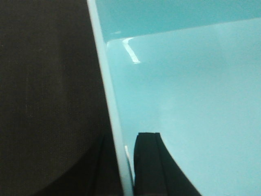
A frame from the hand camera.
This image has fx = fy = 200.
Out of the spot at (143, 67) and the belt at (45, 81), the one further from the camera is the belt at (45, 81).
Judging by eye, the spot at (137, 32) is 21 cm from the camera.
Relative to the camera, the tub at (183, 81) sits at a depth of 21 cm.
The spot at (112, 148) is at a depth of 9 cm.
The spot at (128, 102) is at a depth of 21 cm.
The depth at the spot at (191, 106) is 20 cm.
